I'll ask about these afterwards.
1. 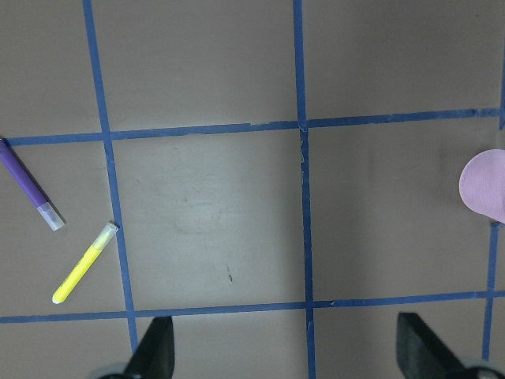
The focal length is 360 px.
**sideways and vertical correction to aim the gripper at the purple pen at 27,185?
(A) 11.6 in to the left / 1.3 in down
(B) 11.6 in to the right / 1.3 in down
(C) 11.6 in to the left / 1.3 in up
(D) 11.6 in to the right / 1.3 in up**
C

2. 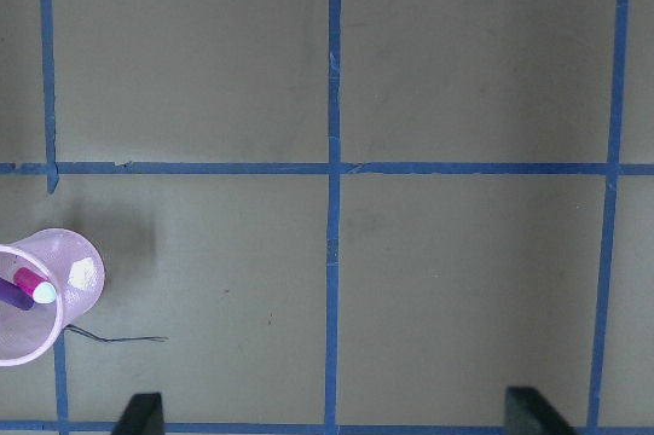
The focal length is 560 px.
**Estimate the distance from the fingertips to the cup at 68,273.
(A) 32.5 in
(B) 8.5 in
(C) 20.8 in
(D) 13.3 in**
D

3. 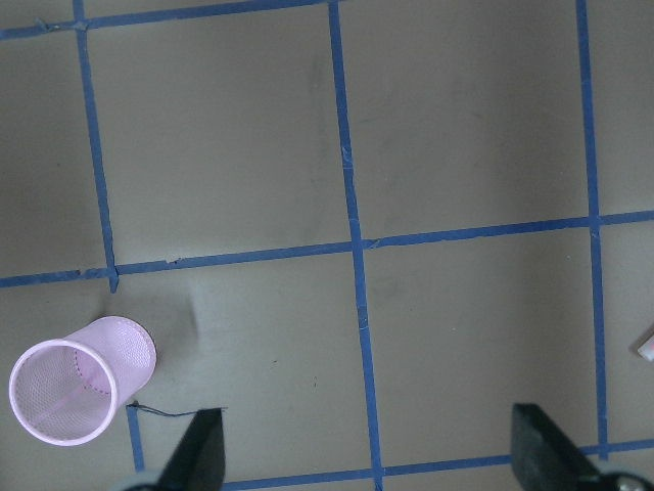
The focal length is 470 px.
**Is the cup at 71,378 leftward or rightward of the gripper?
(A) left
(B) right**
A

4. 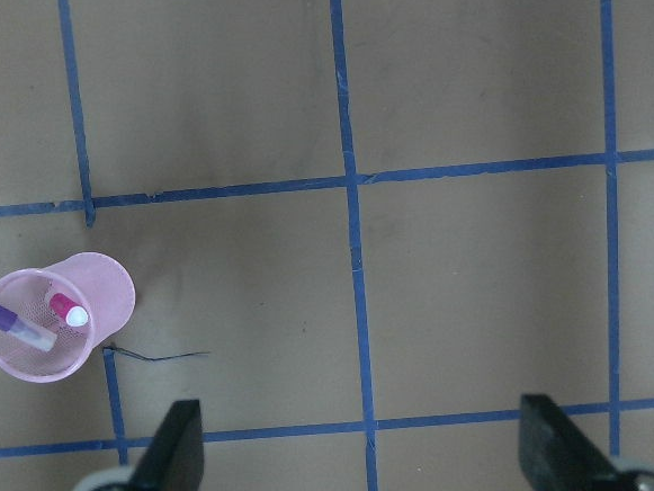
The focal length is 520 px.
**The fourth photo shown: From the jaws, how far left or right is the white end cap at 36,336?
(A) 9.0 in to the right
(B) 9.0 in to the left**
B

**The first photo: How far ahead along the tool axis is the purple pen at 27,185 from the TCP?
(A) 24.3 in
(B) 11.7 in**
B

